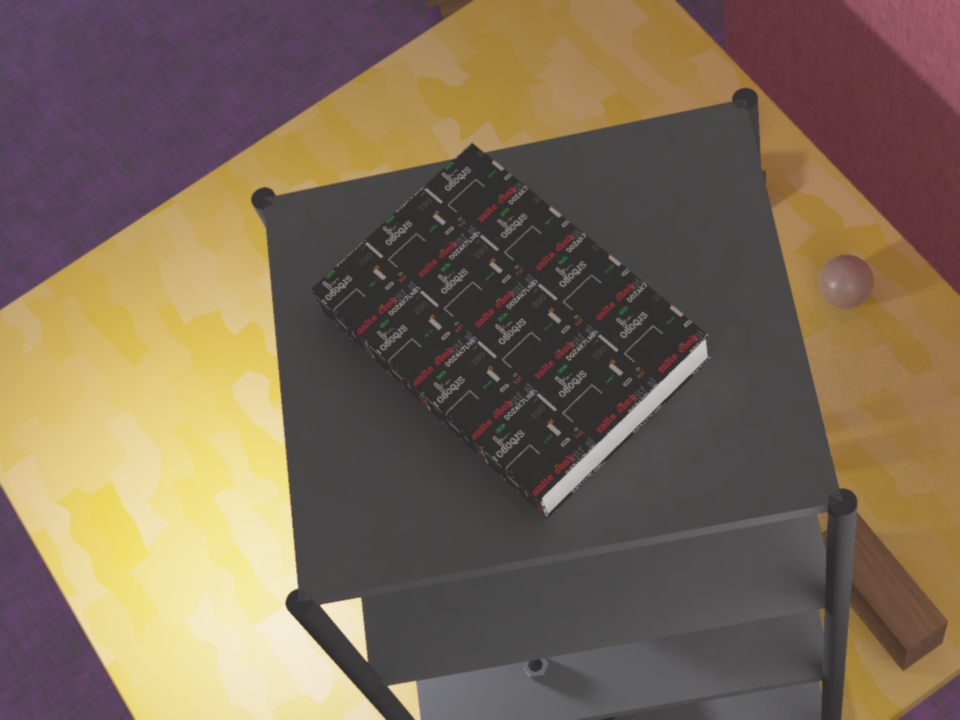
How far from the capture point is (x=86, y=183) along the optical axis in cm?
288.0

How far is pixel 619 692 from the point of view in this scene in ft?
4.80

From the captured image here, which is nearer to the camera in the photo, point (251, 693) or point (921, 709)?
point (251, 693)

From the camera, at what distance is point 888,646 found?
1638 mm

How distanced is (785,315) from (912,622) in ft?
1.84

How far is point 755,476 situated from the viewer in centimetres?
109.5

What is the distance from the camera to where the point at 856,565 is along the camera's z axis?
162.3 centimetres

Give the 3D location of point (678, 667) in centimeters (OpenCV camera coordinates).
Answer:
(16.7, 25.9, 146.5)

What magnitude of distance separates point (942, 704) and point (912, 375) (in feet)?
2.28

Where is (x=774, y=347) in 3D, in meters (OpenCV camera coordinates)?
(0.192, -0.008, 1.130)

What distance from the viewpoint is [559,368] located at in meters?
1.11

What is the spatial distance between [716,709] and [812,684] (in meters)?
0.09

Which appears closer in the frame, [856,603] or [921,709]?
[856,603]

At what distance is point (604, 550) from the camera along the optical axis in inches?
43.32

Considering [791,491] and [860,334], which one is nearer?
[791,491]

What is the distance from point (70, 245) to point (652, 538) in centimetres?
192.8

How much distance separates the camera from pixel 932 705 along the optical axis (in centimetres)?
229.0
